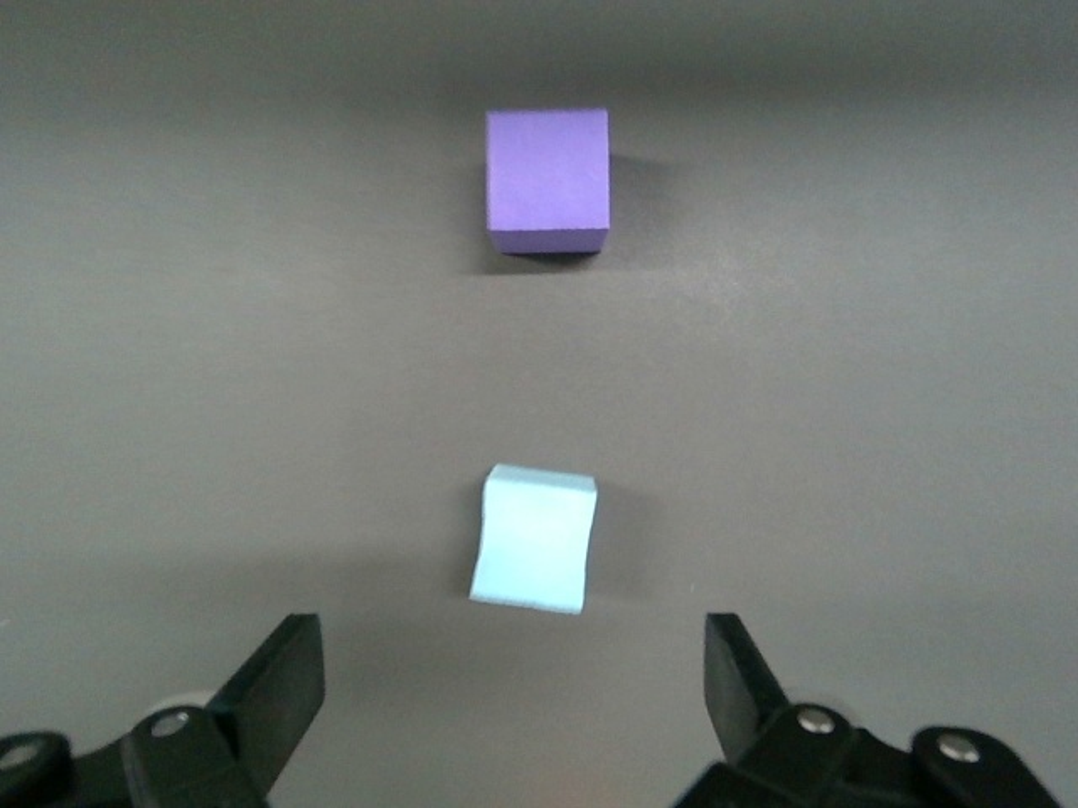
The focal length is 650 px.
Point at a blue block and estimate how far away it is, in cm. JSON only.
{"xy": [534, 537], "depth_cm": 36.1}
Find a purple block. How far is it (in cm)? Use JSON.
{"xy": [549, 174], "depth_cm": 33.3}
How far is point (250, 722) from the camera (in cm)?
11.6
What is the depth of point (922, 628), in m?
0.391
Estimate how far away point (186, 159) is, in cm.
39.1
